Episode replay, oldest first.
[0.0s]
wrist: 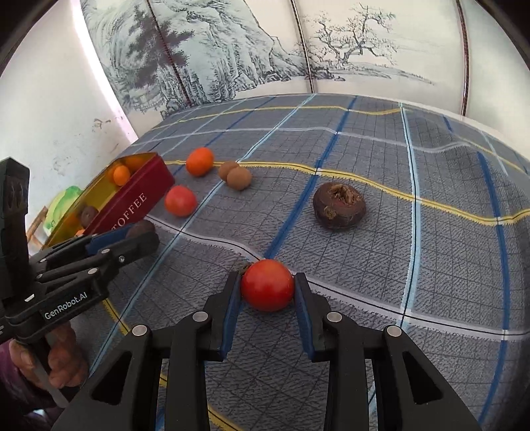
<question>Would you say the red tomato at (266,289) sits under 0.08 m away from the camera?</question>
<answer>No</answer>
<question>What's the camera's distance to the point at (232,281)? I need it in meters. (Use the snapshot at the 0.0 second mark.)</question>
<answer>0.107 m</answer>
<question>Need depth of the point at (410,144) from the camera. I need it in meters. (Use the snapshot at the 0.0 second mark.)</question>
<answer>0.204 m</answer>
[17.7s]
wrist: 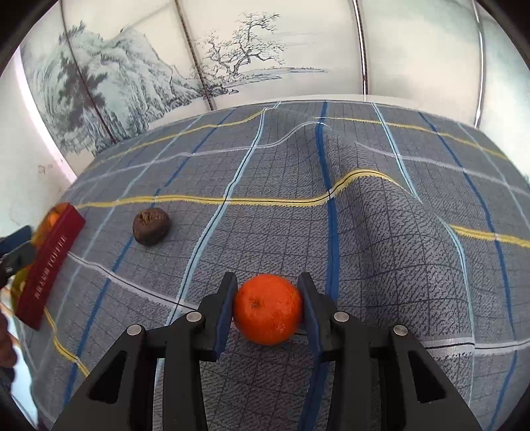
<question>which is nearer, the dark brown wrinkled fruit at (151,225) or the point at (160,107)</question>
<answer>The dark brown wrinkled fruit at (151,225)</answer>
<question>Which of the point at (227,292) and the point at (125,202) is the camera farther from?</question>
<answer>The point at (125,202)</answer>
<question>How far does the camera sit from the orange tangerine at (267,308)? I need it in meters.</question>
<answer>0.093 m</answer>
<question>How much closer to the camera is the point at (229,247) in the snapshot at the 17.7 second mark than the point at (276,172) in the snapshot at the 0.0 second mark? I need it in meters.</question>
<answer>0.057 m</answer>
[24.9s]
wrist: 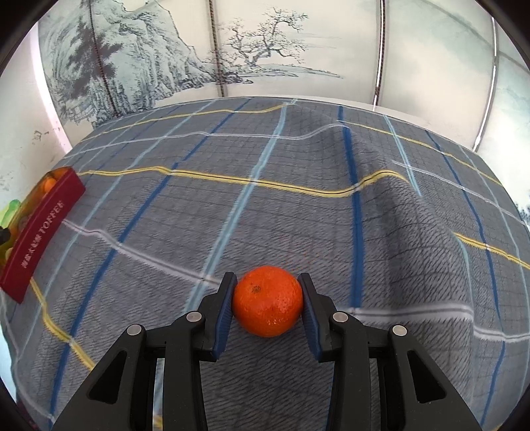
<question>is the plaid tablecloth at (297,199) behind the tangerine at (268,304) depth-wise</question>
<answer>Yes</answer>
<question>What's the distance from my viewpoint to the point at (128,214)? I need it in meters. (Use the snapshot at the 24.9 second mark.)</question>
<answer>0.185 m</answer>
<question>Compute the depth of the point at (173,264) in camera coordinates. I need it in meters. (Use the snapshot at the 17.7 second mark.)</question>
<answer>0.160 m</answer>
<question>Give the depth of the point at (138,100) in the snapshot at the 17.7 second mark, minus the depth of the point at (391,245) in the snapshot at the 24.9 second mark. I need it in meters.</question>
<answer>0.419 m</answer>
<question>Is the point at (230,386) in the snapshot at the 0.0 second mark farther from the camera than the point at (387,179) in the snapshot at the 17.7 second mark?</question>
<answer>No</answer>
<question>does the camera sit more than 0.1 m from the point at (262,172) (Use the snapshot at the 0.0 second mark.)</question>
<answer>Yes</answer>
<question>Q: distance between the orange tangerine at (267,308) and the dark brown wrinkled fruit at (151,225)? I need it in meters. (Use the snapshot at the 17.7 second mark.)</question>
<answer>0.139 m</answer>
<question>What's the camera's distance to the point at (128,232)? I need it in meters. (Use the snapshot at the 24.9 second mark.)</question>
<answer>0.167 m</answer>
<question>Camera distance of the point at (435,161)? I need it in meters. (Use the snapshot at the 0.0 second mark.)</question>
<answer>0.174 m</answer>
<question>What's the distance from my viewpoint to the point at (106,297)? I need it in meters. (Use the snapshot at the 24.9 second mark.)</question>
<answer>0.122 m</answer>
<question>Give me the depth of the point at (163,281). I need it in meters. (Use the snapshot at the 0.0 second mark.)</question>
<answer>0.154 m</answer>
